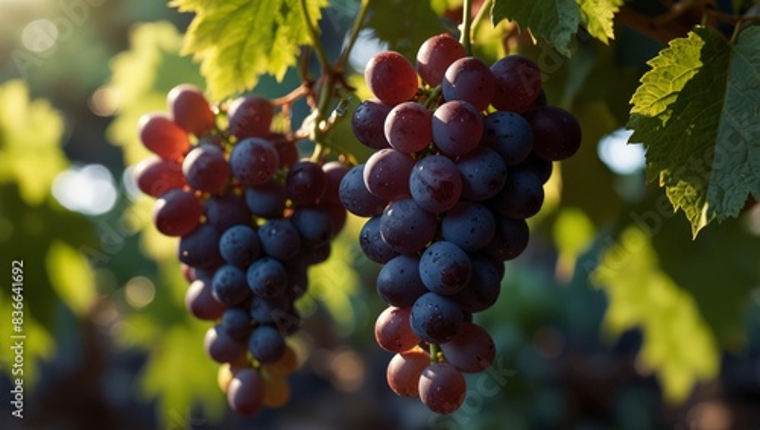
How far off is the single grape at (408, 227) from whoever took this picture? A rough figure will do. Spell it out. forty-seven centimetres
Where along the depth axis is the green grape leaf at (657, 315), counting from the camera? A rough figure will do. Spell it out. eighty-six centimetres
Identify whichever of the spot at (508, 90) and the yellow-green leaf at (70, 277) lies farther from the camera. the yellow-green leaf at (70, 277)
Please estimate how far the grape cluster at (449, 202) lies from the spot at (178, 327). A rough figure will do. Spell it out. fifty-one centimetres
